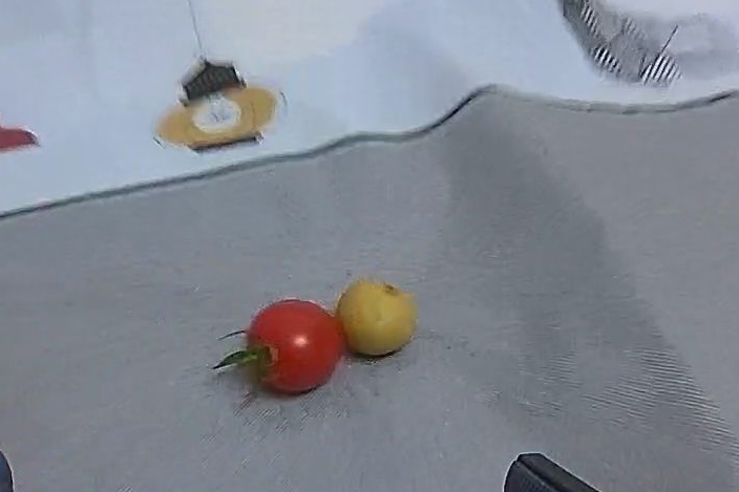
Quick check: width of the small yellow fruit at column 380, row 315?
1.0 inches

In the real world, how wide is the tomato at column 293, row 339?
1.2 inches

